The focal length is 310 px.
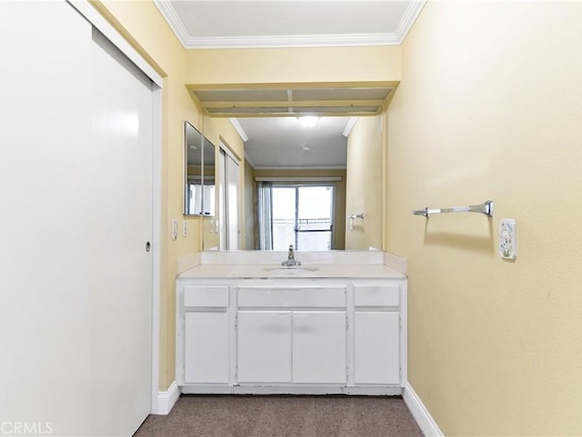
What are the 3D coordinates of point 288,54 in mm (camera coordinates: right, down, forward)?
(-14, -1120, 2139)

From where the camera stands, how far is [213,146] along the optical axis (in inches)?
99.5

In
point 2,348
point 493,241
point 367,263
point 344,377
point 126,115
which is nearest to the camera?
point 2,348

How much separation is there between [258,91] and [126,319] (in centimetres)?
171

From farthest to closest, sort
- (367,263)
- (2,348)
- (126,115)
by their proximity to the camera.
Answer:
(367,263) > (126,115) > (2,348)

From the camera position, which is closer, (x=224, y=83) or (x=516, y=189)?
(x=516, y=189)

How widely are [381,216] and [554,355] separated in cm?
164

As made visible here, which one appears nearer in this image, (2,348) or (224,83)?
(2,348)

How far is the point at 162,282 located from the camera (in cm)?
186

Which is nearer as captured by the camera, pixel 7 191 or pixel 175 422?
pixel 7 191

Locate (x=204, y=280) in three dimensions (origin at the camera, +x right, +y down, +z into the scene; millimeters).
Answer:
(-552, 396, 1989)

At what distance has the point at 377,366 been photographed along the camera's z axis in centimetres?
195

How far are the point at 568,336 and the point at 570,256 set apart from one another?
20 cm

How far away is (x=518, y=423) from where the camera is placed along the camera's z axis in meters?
0.98

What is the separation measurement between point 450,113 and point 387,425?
1.67 m

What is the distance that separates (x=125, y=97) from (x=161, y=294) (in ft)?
3.57

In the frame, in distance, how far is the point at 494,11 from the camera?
3.57ft

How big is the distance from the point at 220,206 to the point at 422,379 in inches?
71.9

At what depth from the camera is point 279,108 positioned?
98.1 inches

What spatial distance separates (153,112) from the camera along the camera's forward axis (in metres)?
1.85

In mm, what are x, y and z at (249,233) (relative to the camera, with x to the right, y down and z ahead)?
(-341, 124, 2546)

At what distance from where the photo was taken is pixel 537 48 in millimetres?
892

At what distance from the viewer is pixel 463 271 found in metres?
1.30
